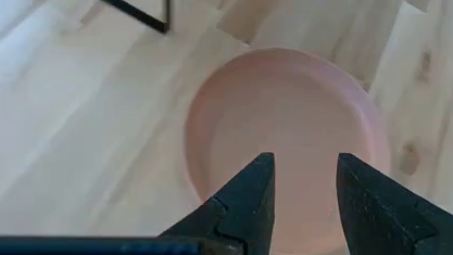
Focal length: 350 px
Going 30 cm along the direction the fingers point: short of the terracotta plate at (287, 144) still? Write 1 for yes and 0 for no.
0
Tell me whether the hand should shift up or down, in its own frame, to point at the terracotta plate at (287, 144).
down
